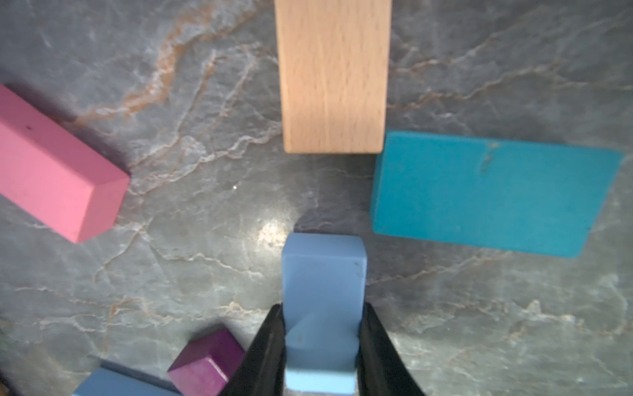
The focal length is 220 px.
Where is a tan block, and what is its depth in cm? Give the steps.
Location: (332, 75)
Endpoints: (279, 77), (387, 77)
Apparent span = 387 - 279 = 108 px
Real span: about 2.9 cm
Depth = focal length * real span / apparent span = 220 * 2.9 / 108 = 5.9 cm
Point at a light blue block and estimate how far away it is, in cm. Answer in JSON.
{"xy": [323, 274], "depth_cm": 7.8}
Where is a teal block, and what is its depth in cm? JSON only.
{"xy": [486, 191], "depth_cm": 6.3}
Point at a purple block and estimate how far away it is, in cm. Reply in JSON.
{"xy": [205, 363], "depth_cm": 9.9}
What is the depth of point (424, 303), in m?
0.092
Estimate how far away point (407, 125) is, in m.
0.073
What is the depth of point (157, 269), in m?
0.104
